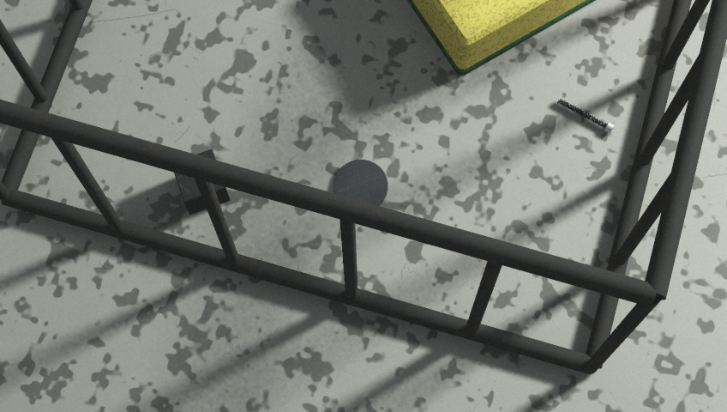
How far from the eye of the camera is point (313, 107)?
0.590m

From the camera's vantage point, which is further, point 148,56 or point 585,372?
point 148,56

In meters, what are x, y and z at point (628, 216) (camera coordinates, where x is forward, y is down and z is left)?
(0.564, 0.005, -0.114)

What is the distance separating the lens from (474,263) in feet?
1.863

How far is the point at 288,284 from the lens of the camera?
55.8 centimetres

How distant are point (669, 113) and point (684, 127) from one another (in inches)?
2.81

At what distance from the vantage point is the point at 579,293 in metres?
0.564

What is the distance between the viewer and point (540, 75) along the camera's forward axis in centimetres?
59.4

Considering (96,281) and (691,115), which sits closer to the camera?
(691,115)

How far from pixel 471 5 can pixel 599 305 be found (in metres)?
0.139

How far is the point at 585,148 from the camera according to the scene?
0.583 metres

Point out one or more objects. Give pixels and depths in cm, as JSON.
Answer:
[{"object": "coin", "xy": [362, 182], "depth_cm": 57.7}]

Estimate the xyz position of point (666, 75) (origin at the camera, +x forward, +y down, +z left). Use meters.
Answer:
(0.584, -0.058, -0.134)

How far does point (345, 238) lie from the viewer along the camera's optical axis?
0.465 meters

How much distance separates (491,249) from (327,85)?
0.185 metres

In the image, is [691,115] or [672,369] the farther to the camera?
[672,369]

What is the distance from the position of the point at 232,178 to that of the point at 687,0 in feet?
0.851

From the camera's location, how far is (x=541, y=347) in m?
0.547
